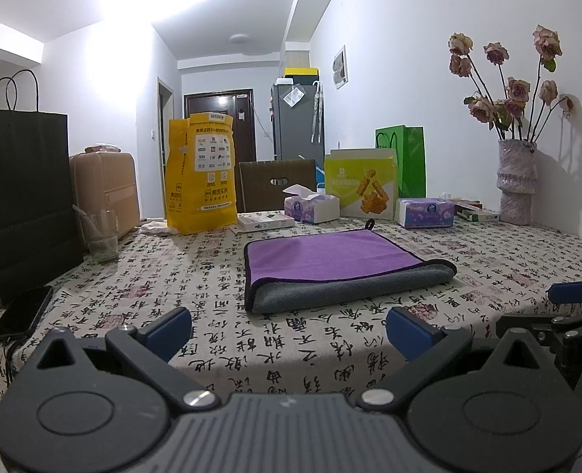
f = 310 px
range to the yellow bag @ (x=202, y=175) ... 718 mm
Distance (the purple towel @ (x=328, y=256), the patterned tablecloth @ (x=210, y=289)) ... 209 mm
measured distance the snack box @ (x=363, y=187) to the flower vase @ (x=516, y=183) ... 442 mm
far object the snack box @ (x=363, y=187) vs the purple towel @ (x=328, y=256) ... the snack box
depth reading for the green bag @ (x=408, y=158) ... 815 mm
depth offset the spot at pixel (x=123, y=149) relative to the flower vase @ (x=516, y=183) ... 1933 mm
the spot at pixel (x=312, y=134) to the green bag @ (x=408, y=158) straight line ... 2644 mm
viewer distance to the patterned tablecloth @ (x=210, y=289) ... 415 mm
